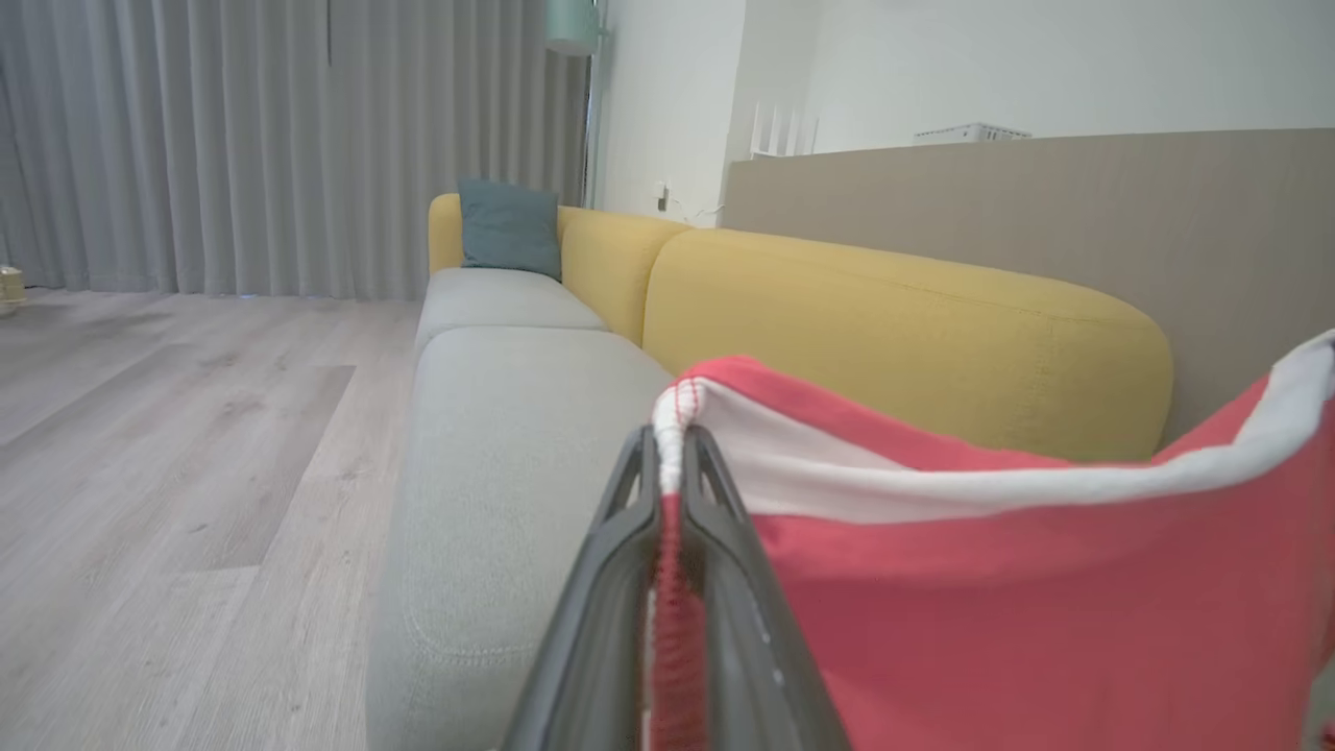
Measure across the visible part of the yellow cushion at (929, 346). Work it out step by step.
Physical size ~ 110.2 cm
Edges: (648, 296), (1169, 390)
Size in pixels = sqrt((1169 - 648)**2 + (390 - 296)**2) = 529 px
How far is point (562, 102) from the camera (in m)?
3.202
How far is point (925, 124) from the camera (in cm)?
127.7
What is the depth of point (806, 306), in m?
0.839
